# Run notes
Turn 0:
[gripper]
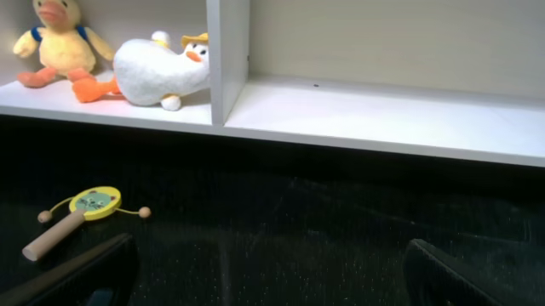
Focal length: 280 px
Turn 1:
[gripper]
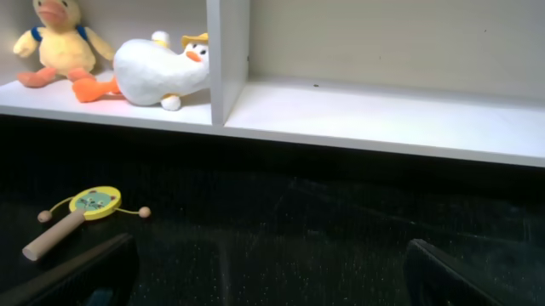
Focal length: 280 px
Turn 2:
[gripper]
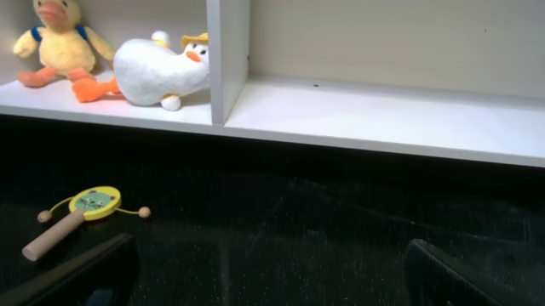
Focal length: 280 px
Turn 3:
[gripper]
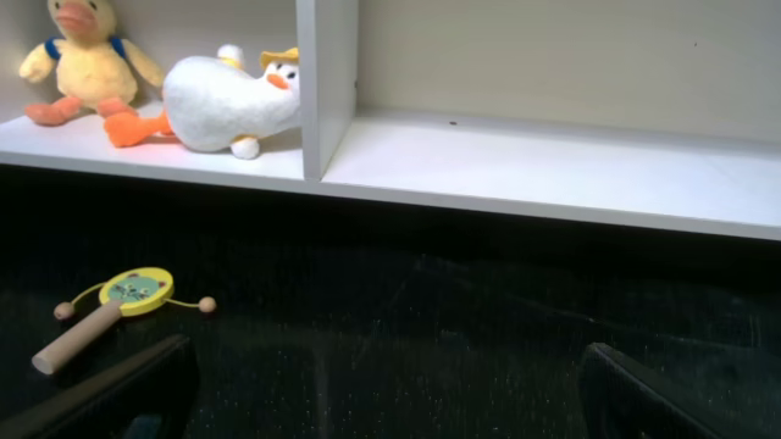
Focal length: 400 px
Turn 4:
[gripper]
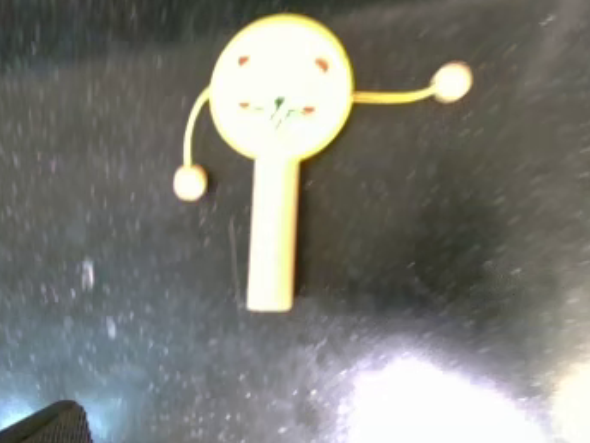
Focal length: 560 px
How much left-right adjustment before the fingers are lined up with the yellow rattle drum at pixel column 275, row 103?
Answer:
3.1 cm to the left
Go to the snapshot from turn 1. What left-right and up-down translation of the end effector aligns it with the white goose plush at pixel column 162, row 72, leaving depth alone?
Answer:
13.0 cm to the left / 0.6 cm up
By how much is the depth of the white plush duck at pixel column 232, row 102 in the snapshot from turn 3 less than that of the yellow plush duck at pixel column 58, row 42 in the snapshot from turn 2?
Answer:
5.5 cm
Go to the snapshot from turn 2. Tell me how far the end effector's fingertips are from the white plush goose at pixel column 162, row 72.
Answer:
28.3 cm
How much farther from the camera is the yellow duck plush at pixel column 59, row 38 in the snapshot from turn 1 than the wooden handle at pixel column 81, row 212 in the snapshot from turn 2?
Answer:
8.3 cm
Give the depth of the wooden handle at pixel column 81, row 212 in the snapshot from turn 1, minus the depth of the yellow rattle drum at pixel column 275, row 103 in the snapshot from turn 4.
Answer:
10.0 cm
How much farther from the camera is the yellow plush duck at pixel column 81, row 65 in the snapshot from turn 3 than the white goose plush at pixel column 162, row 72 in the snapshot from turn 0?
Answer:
5.6 cm
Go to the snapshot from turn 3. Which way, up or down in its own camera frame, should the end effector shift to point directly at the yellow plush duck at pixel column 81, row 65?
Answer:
up
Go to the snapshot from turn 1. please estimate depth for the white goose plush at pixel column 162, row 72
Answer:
32.0 cm
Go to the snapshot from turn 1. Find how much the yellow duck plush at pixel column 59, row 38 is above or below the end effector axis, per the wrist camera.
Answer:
3.6 cm up
